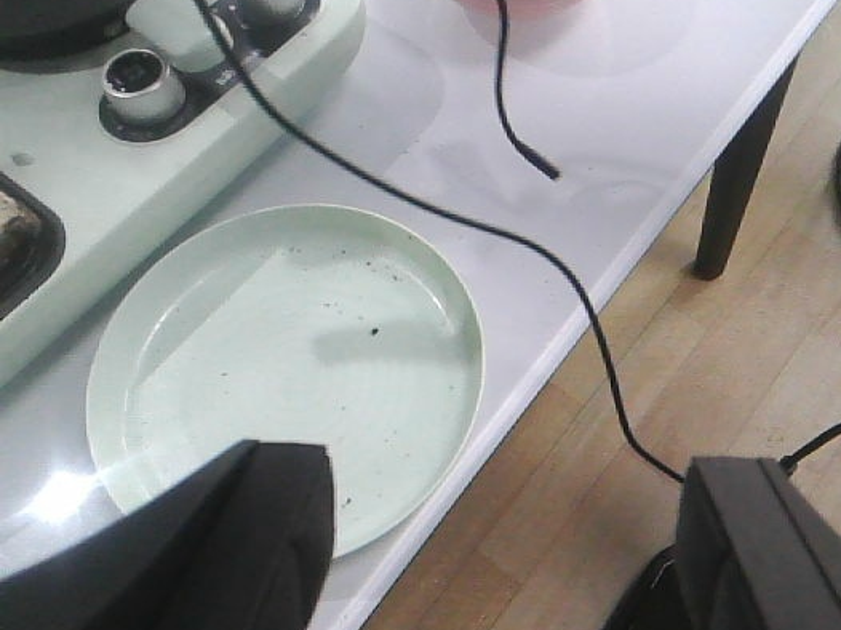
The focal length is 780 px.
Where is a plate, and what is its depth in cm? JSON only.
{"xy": [299, 323], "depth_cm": 39.8}
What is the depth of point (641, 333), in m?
1.25
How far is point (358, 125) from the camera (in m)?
0.46
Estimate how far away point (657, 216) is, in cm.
42.9
